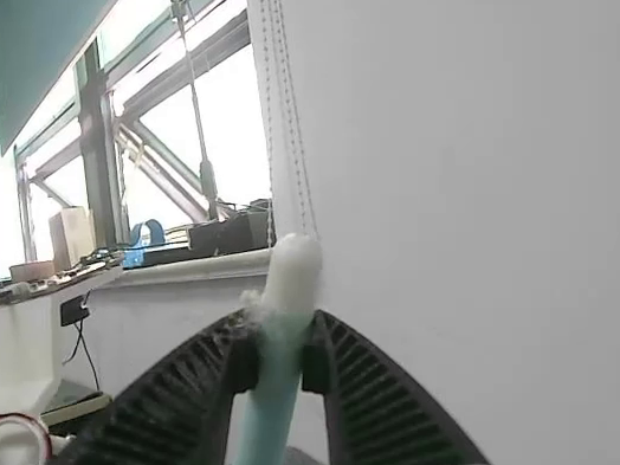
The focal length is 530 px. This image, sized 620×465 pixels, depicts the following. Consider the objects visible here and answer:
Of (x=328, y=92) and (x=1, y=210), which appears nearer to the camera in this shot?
(x=328, y=92)

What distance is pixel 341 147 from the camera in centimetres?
56.4

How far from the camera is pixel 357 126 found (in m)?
0.545

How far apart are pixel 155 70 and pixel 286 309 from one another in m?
1.057

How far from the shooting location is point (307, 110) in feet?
1.960

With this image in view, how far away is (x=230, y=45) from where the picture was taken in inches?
34.15

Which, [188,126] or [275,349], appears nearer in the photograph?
[275,349]

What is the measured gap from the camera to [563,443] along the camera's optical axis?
1.376 feet

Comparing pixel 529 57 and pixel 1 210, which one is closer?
pixel 529 57

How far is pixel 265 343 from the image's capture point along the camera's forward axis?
12.1 centimetres

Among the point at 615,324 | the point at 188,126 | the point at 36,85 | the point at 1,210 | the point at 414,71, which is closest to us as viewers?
the point at 615,324

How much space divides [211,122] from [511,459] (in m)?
0.688

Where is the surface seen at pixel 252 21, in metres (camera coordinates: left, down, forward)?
(0.072, -0.265, 0.664)

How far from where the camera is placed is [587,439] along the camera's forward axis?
406 mm

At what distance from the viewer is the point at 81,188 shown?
1.393 meters

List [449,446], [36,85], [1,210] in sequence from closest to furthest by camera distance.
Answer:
[449,446] → [36,85] → [1,210]

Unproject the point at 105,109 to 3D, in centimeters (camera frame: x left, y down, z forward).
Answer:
(47.8, -28.9, 125.0)

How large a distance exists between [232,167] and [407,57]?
1.453 feet

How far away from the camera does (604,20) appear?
1.230 ft

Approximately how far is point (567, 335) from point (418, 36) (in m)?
0.287

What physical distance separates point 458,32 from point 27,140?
5.256 feet

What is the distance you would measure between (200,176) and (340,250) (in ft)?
1.543

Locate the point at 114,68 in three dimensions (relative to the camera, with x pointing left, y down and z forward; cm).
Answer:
(44.3, -37.2, 120.3)
